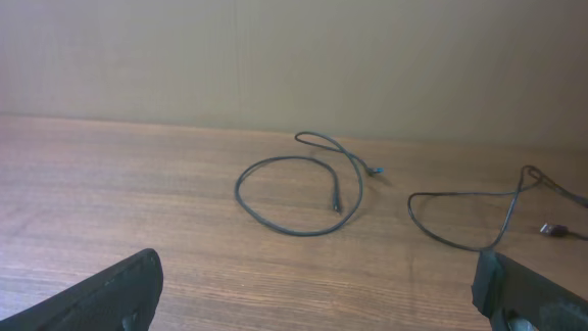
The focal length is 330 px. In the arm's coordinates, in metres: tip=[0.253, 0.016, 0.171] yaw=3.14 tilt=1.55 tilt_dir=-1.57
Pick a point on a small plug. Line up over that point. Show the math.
Small plug: at (552, 230)
Spot straight below the gripper: below the picture
Gap right in the picture ≈ 0.279 m
Gap up in the picture ≈ 0.241 m
Picture right, in the arm's axes = (cos(yaw), sin(yaw)) = (cos(3.14), sin(3.14)) = (-1.000, 0.002)
Picture up, in the arm's axes = (-sin(yaw), cos(yaw)) = (-0.002, -1.000)
Move = gap right × picture right + gap up × picture up = 0.279 × (-1.000, 0.002) + 0.241 × (-0.002, -1.000) = (-0.279, -0.240) m
New position = tip + move = (0.253, 0.016) + (-0.279, -0.240) = (-0.026, -0.224) m
Distance to move = √((-0.279)² + (-0.240)²) = 0.368 m
Lined up already (within 0.02 m)? 0.368 ≥ 0.02, so no
